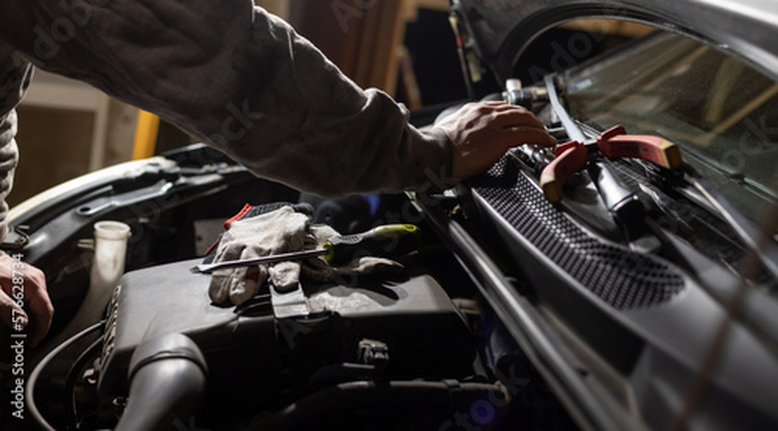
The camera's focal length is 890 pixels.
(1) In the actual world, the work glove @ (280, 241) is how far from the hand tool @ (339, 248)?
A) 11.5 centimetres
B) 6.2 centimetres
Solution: B
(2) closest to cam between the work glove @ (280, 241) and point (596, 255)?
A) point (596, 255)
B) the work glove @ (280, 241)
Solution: A
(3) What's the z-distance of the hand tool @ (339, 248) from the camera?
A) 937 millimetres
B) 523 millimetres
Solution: A
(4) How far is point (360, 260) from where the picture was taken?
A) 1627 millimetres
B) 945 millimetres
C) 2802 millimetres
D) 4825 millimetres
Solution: B
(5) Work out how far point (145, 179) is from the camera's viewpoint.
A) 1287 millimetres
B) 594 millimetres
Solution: A
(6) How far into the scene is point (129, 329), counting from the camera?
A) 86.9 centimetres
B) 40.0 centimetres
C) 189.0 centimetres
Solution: A
